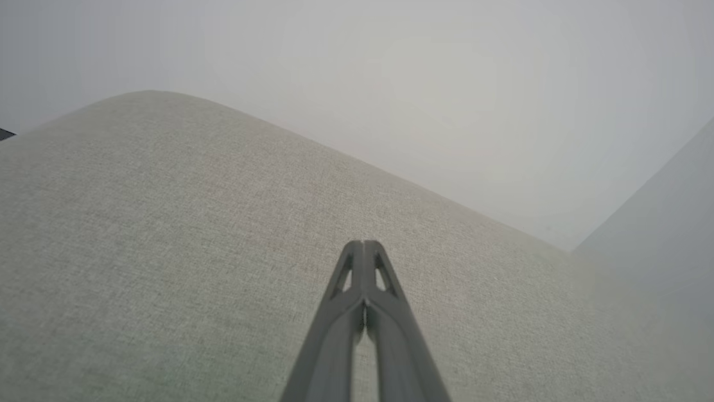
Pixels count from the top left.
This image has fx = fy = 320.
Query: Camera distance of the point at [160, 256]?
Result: 21.0 cm
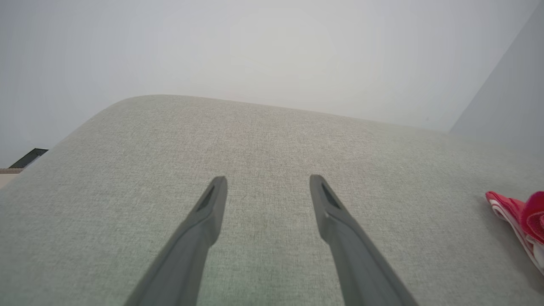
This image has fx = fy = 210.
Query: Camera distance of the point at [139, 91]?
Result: 58.6 cm
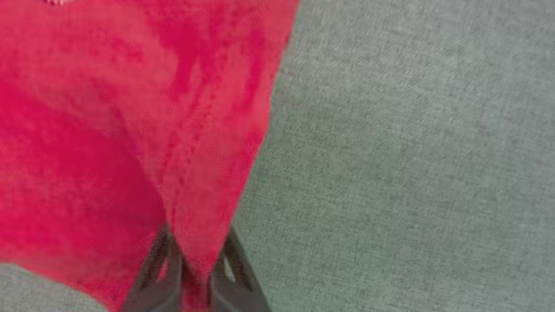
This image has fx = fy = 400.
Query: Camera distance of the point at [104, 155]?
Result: 11.4 cm
